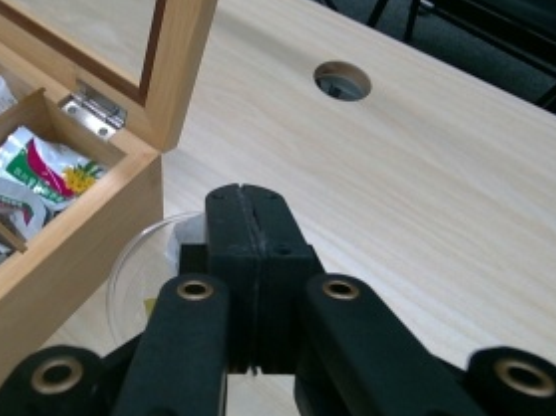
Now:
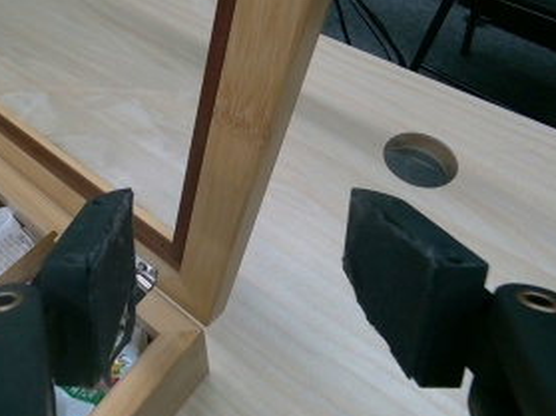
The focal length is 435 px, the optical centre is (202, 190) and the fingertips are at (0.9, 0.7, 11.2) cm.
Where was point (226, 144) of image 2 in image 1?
out of view
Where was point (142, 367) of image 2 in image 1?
[115, 172]
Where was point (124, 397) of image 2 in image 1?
[101, 191]
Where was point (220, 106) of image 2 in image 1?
out of view
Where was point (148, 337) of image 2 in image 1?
[119, 157]
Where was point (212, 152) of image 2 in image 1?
out of view
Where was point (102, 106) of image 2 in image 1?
[76, 25]
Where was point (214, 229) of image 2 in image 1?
[174, 50]
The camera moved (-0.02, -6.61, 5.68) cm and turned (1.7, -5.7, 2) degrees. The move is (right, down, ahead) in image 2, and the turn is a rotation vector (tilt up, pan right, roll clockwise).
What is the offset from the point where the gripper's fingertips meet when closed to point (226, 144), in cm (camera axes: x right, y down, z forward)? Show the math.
Match in image 1: out of view, so can't triangulate
Depth by eye ≈ 12.2 cm
Right of the camera = (x − centre x) × depth ÷ focal length = (226 − 202) × 12.2 ÷ 435 = 0.7 cm
Down from the camera = (y − centre y) × depth ÷ focal length = (144 − 190) × 12.2 ÷ 435 = -1.3 cm
Offset = (right, down, depth) − fingertips = (0.7, -1.3, 12.2) − (0.9, 0.7, 11.2) = (-0.2, -2.0, 1.0) cm
If I closed now, would that point be between the fingertips? no
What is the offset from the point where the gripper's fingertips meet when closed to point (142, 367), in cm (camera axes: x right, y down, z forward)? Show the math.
Match in image 1: (115, 172)
Lens distortion: small
With the camera's turn undone = (115, 172) rotated by (-1.7, 5.7, -2) degrees = (159, 187)
Shift in y = 187 − 367 = -180 px
Pixels from centre = 187 − 190 = -3 px
Depth = (focal length × move down − pixels from centre × move ahead) ÷ shift = (435 × (-6.61) − (-3) × 5.68) ÷ (-180) = (-2875.35 − (-17.04)) ÷ (-180) = -2858.31 ÷ (-180) = 15.9 cm
Right of the camera = (x − centre x) × depth ÷ focal length = (142 − 202) × 15.9 ÷ 435 = -2.2 cm
Down from the camera = (y − centre y) × depth ÷ focal length = (367 − 190) × 15.9 ÷ 435 = 6.5 cm
Offset = (right, down, depth) − fingertips = (-2.2, 6.5, 15.9) − (0.9, 0.7, 11.2) = (-3.1, 5.8, 4.7) cm
If I closed now, would that point be between the fingertips? no
